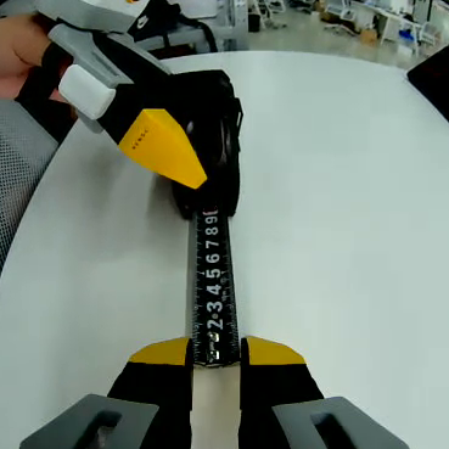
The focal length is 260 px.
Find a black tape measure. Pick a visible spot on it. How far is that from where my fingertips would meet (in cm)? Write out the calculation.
Where the fingertips would meet: pixel (225, 326), depth ≈ 12.5 cm
Black tape measure: pixel (215, 323), depth ≈ 11.8 cm
Ahead = object depth - fingertip depth = 11.8 - 12.5 = -0.7 cm
Right of the fingertips ≈ -0.5 cm
Down from the fingertips ≈ -0.6 cm
Straight-line distance = √(ahead² + right² + down²) = √((-0.7)² + (-0.5)² + (-0.6)²) = 1.0 cm
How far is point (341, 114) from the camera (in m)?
0.27
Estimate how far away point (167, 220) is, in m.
0.19
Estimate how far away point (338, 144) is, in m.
0.23
